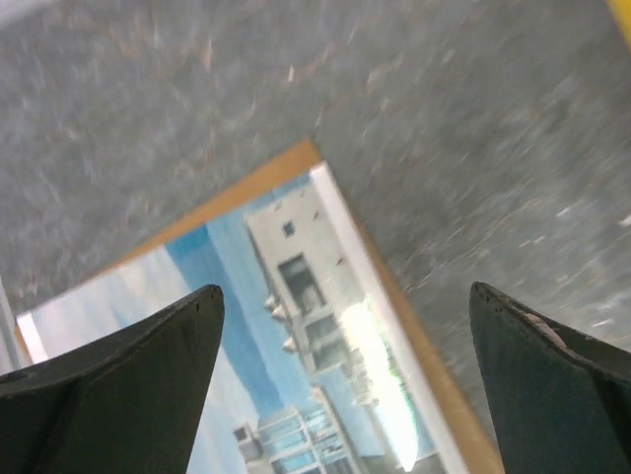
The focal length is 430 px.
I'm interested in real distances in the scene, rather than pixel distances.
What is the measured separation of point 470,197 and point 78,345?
34.5 centimetres

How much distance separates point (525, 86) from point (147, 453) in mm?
326

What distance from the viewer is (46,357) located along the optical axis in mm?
382

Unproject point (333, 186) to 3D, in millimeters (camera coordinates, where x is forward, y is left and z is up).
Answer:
(330, -15, 39)

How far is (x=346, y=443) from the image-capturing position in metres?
0.322

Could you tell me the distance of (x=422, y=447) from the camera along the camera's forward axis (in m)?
0.311

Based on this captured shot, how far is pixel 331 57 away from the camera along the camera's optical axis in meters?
0.336

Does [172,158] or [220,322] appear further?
[172,158]

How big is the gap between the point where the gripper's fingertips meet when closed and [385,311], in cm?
17.9

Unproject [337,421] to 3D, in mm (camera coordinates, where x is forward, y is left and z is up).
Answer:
(324, -17, -141)

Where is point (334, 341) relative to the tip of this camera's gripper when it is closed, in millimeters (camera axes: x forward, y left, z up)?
(177, -5, -61)

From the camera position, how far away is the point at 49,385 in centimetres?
6.8

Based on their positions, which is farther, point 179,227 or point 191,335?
point 179,227

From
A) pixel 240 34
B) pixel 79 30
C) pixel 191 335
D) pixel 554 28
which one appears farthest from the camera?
pixel 79 30

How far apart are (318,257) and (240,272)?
65mm

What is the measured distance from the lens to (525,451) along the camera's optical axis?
0.098m

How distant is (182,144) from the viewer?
361 mm

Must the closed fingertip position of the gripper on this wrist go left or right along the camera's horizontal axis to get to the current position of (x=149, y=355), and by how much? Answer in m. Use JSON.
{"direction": "left", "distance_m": 0.046}

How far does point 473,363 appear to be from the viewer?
0.307 m

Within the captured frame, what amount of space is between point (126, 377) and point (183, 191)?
0.950 feet

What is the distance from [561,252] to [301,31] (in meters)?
0.263

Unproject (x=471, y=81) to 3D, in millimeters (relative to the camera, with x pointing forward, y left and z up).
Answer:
(312, -118, 117)

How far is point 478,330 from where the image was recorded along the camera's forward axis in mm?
133

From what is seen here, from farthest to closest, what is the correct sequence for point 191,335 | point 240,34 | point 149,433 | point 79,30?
1. point 79,30
2. point 240,34
3. point 191,335
4. point 149,433

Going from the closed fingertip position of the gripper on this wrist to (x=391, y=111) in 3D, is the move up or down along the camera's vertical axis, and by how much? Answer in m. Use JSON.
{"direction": "up", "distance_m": 0.116}

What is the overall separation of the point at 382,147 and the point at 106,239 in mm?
242

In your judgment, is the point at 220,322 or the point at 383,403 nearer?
the point at 220,322
